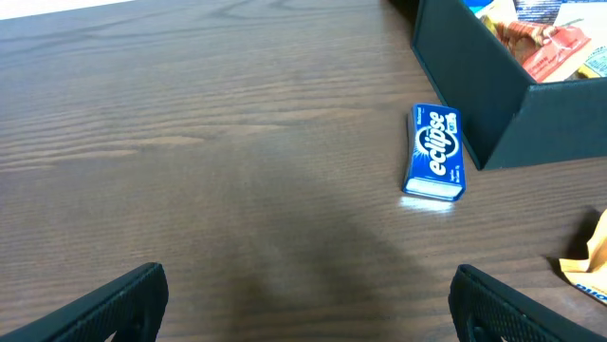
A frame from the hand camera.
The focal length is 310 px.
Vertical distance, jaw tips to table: 101mm
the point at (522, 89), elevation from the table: 74mm
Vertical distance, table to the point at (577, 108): 60mm
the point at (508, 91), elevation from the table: 65mm
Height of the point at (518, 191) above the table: 0mm
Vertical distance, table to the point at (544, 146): 25mm
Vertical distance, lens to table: 196mm
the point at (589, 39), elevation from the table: 88mm
